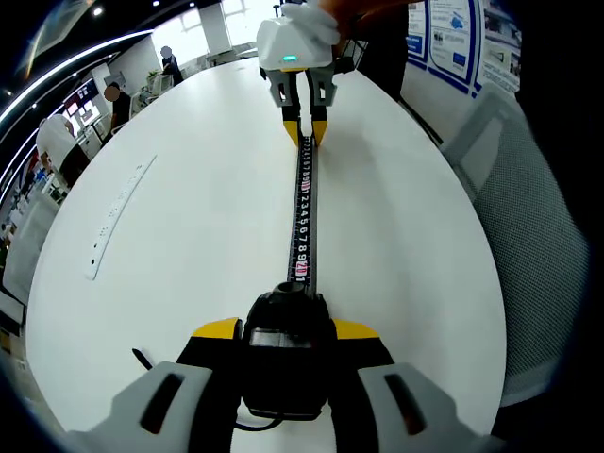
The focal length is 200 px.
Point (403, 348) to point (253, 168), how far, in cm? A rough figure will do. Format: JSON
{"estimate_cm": 28}
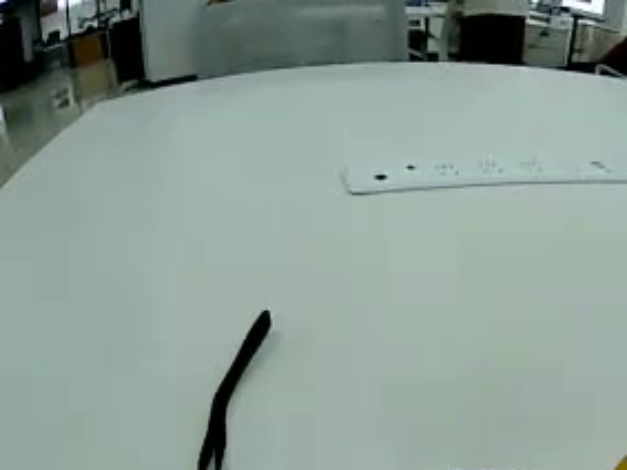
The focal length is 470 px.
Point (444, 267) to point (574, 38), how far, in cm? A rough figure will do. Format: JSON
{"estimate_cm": 374}
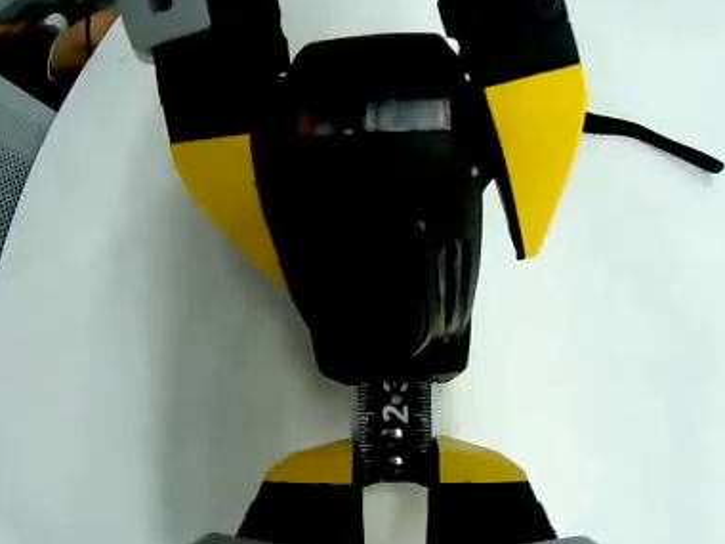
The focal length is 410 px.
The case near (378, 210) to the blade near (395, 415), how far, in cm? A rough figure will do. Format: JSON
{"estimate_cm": 7}
